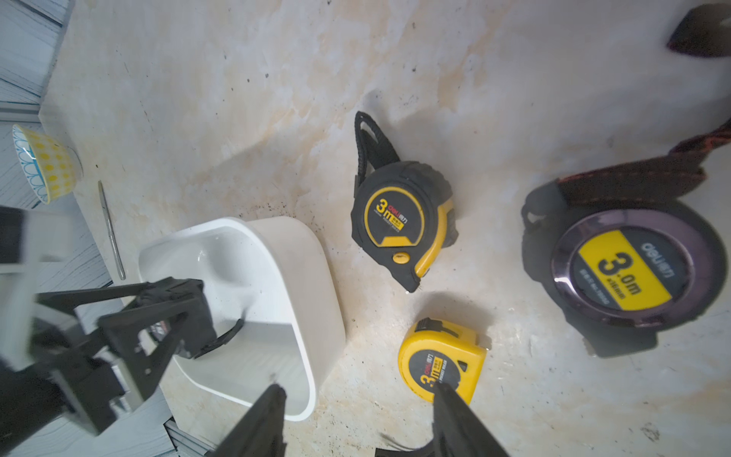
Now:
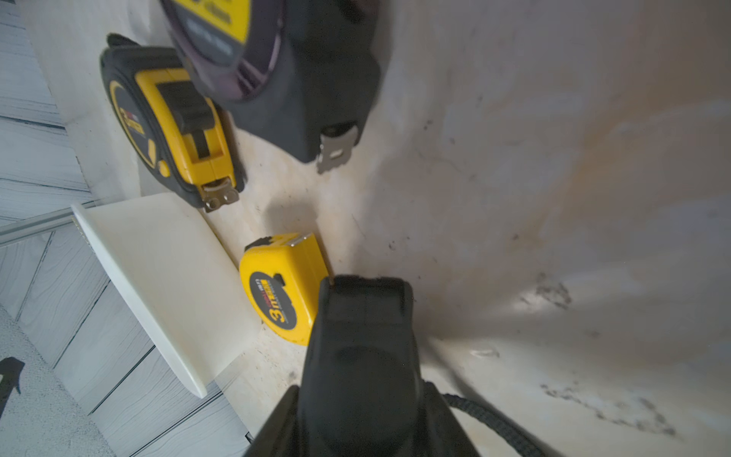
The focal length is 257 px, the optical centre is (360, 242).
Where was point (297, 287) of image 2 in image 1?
[476, 376]
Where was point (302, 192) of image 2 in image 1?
[488, 306]
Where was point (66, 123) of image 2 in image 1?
[77, 28]
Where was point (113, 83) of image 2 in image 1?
[403, 192]
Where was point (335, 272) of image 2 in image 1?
hidden
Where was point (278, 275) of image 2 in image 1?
[462, 363]
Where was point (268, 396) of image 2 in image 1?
hidden
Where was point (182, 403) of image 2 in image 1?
hidden
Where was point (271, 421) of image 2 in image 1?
on the gripper
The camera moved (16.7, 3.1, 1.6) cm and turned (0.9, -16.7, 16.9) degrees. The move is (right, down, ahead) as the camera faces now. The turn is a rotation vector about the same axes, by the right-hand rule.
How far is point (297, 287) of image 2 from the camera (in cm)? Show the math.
Match in image 1: (476, 376)
Lens distortion: small, but non-square pixels can throw off triangulation
Depth by eye ≈ 11.7 cm
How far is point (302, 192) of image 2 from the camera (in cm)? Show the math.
Match in image 1: (488, 306)
Lens distortion: small
Without the rotation = (488, 306) rotated by (-0.9, 16.7, -16.9) degrees = (620, 264)
Shift in x = 620 - 302 = 318 px
Pixels from centre = 620 - 360 = 260 px
Depth = (focal length * move right - pixels from centre * move ahead) / shift = (257 * 16.7 - 260 * 1.6) / 318 = (4291.9 - 416) / 318 = 3875.9 / 318 = 12.2 cm
